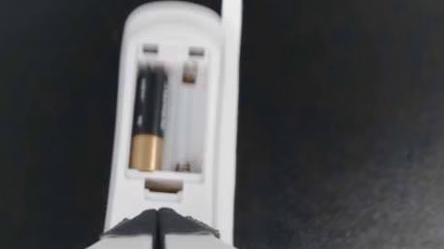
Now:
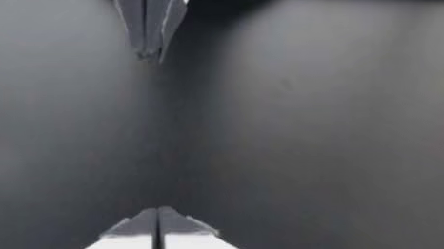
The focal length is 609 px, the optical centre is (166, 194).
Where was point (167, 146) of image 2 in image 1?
out of view
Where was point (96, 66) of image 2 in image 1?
out of view
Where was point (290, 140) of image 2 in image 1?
out of view
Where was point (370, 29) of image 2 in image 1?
out of view
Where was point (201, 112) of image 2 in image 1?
out of view
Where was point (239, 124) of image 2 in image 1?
out of view
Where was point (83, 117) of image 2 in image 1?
out of view
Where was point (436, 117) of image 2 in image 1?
out of view
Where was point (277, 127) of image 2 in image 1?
out of view
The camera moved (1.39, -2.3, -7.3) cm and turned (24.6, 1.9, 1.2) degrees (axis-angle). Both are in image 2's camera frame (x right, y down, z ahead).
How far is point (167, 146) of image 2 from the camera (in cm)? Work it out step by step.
Match in image 1: out of view, so can't triangulate
Depth by eye ≈ 44.3 cm
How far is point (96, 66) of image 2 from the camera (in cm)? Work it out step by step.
Match in image 1: out of view, so can't triangulate
Depth by eye ≈ 49.4 cm
